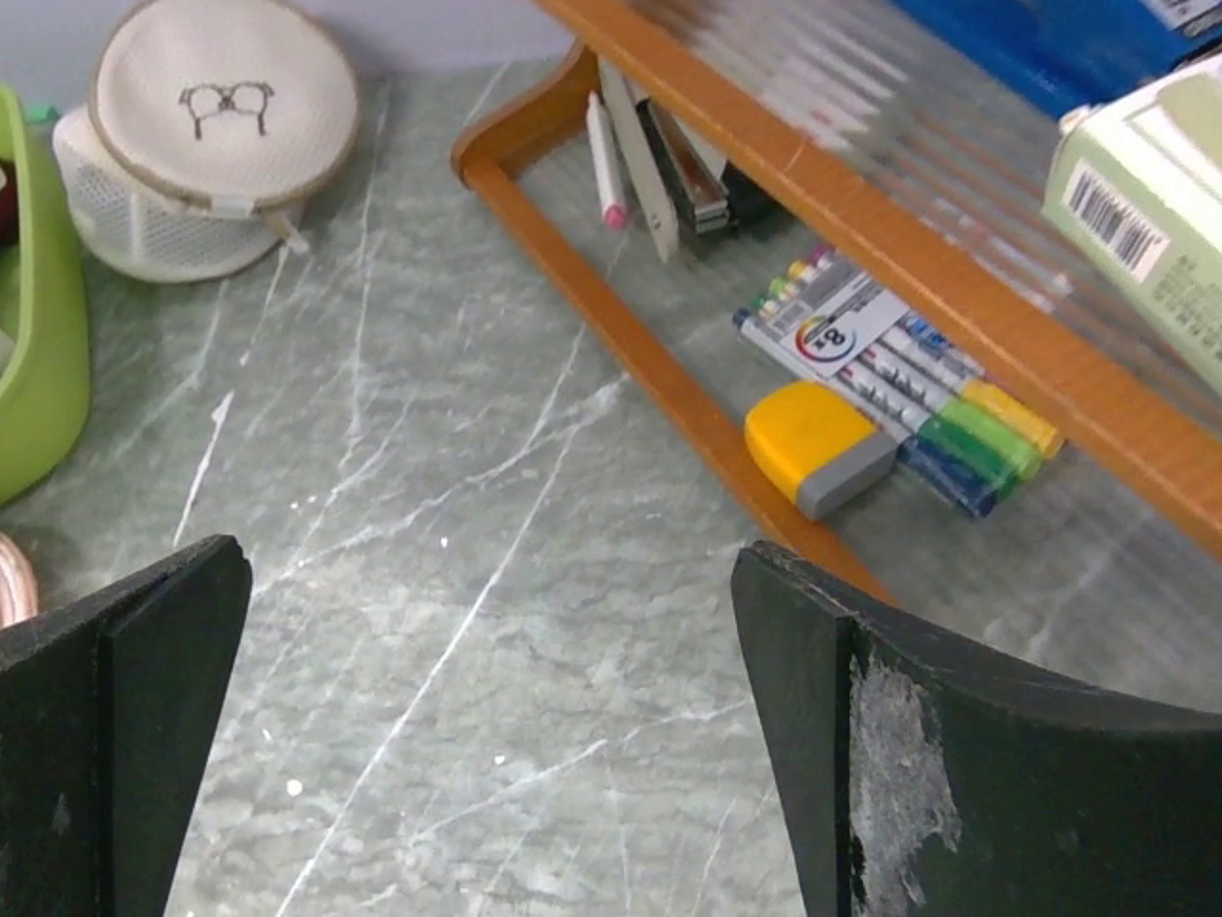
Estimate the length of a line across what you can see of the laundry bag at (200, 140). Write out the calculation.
Real size ≈ 18.1 cm
Edge pixels: (54, 140), (352, 140)
Size in the image = 352 - 54 = 298 px
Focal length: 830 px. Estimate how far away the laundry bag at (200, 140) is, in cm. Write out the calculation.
Depth = focal length * real size / size in the image = 830 * 18.1 / 298 = 50.4 cm
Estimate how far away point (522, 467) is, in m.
0.419
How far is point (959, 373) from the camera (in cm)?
34.5
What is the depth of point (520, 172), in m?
0.514
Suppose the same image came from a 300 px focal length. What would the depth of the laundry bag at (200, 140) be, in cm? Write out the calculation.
Depth = focal length * real size / size in the image = 300 * 18.1 / 298 = 18.2 cm
